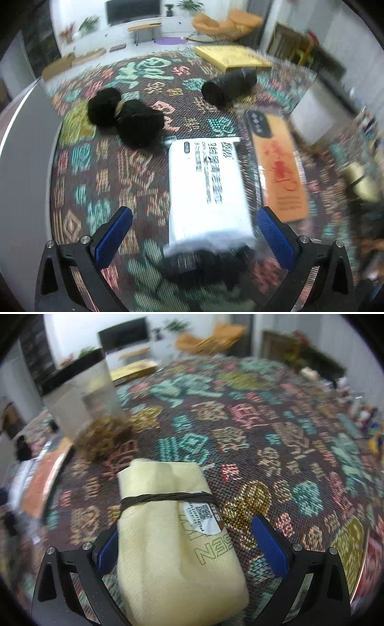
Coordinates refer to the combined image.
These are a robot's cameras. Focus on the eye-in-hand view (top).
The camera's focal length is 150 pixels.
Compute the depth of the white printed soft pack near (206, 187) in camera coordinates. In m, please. 0.130m.
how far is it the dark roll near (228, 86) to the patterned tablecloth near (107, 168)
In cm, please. 19.4cm.
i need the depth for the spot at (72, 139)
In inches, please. 6.5in.
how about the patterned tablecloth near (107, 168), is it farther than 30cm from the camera No.
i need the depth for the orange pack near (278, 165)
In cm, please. 16.0cm.
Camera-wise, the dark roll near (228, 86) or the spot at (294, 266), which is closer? The spot at (294, 266).
